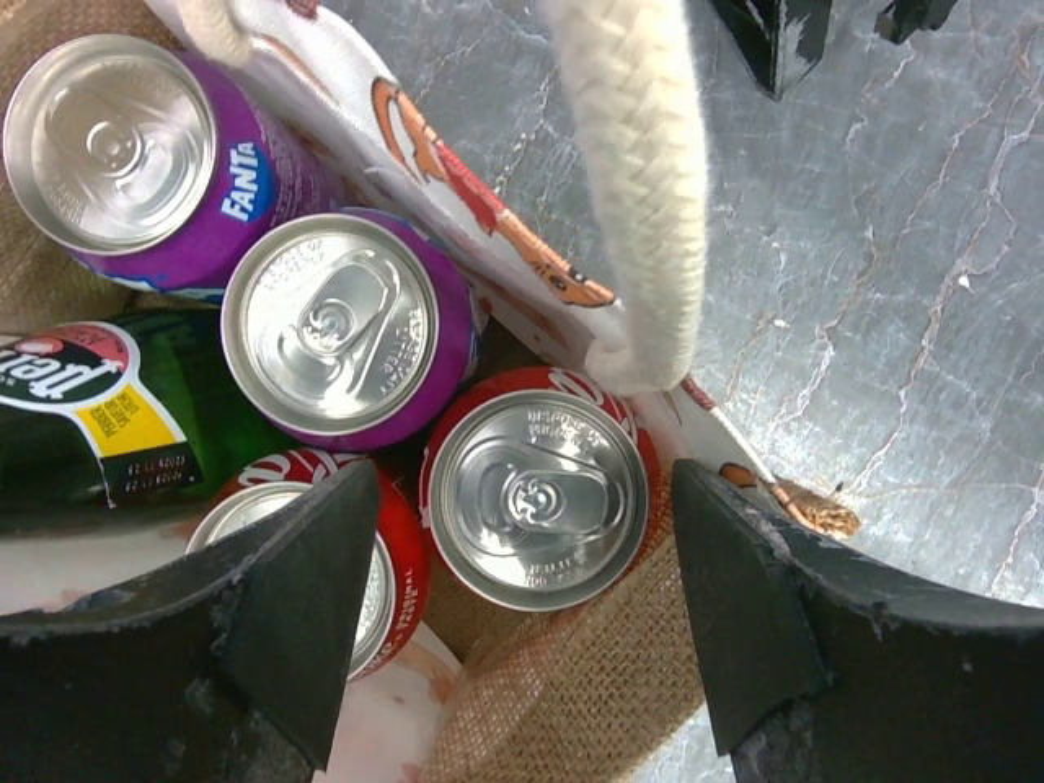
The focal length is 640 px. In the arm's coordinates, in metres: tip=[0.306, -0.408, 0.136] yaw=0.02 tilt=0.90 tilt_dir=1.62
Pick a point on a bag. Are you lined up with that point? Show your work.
Bag: at (555, 684)
Spot straight below the gripper: (522, 471)
Gap right in the picture ≈ 0.008 m
Gap up in the picture ≈ -0.047 m
Picture right, in the arm's axes = (cos(yaw), sin(yaw)) = (cos(0.02), sin(0.02)) = (1.000, 0.020)
Picture up, in the arm's axes = (-sin(yaw), cos(yaw)) = (-0.020, 1.000)
Move = gap right × picture right + gap up × picture up = 0.008 × (1.000, 0.020) + (-0.047) × (-0.020, 1.000) = (0.009, -0.047) m
Target = tip + move = (0.306, -0.408) + (0.009, -0.047) = (0.315, -0.455) m
Length of the move = √(0.009² + (-0.047)²) = 0.048 m
Lined up (within 0.02 m)? 0.048 ≥ 0.02, so no
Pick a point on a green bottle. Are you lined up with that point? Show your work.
Green bottle: at (98, 415)
Spot straight below the gripper: (522, 471)
Gap right in the picture ≈ -0.099 m
Gap up in the picture ≈ 0.014 m
Picture right, in the arm's axes = (cos(yaw), sin(yaw)) = (cos(0.02), sin(0.02)) = (1.000, 0.020)
Picture up, in the arm's axes = (-sin(yaw), cos(yaw)) = (-0.020, 1.000)
Move = gap right × picture right + gap up × picture up = -0.099 × (1.000, 0.020) + 0.014 × (-0.020, 1.000) = (-0.099, 0.012) m
Target = tip + move = (0.306, -0.408) + (-0.099, 0.012) = (0.207, -0.396) m
Length of the move = √((-0.099)² + 0.012²) = 0.100 m
Lined up (within 0.02 m)? 0.100 ≥ 0.02, so no
